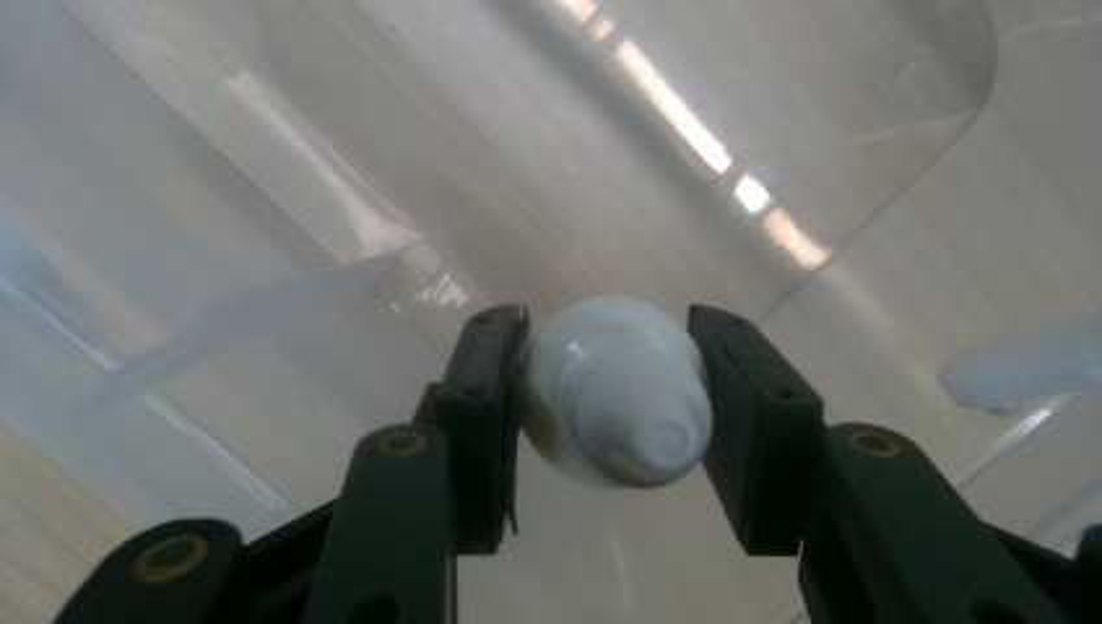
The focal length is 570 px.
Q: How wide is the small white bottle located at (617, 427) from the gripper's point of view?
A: 26 mm
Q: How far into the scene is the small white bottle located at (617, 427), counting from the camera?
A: 74 mm
